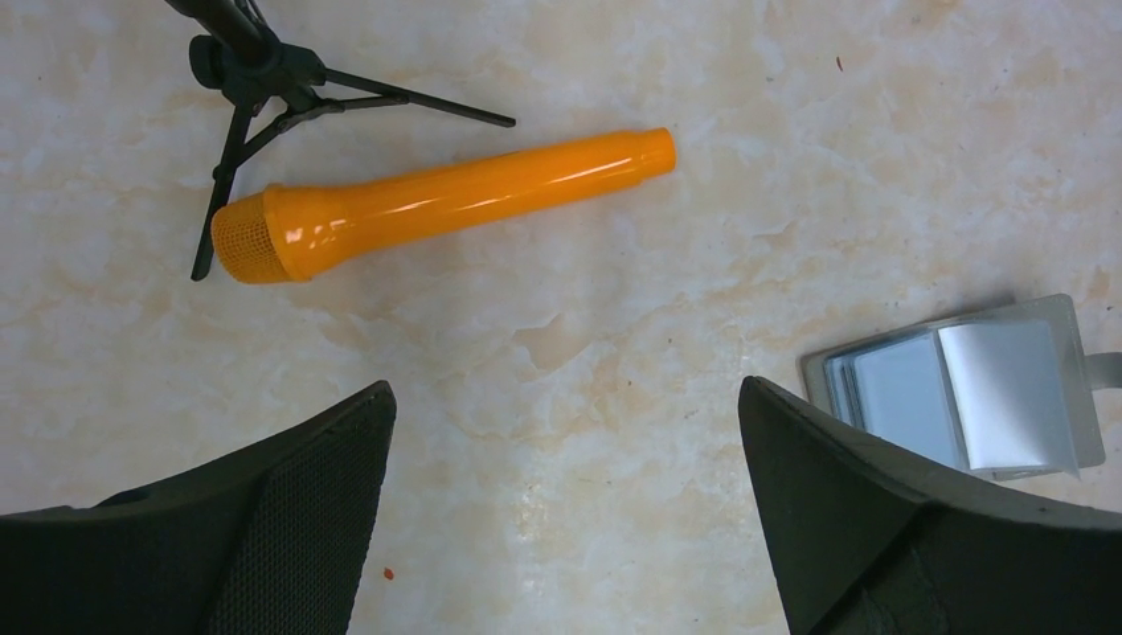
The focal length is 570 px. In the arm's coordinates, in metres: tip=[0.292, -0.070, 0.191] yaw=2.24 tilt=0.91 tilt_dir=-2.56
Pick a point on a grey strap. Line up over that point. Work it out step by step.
Grey strap: pixel (1096, 369)
Going straight down, the gripper lands at: (537, 362)
Offset right in the image ≈ 0.329 m
Offset up in the image ≈ -0.004 m
Image right, in the arm's axes = (cos(yaw), sin(yaw)) = (cos(2.24), sin(2.24)) = (-0.620, 0.784)
Image up, in the arm's axes = (-sin(yaw), cos(yaw)) = (-0.784, -0.620)
Move = offset right × image right + offset up × image up = 0.329 × (-0.620, 0.784) + (-0.004) × (-0.784, -0.620) = (-0.201, 0.260) m
New position = tip + move = (0.292, -0.070) + (-0.201, 0.260) = (0.091, 0.190) m
Length of the move = √((-0.201)² + 0.260²) = 0.329 m
Lined up to begin with (within 0.02 m)? 0.329 ≥ 0.02, so no
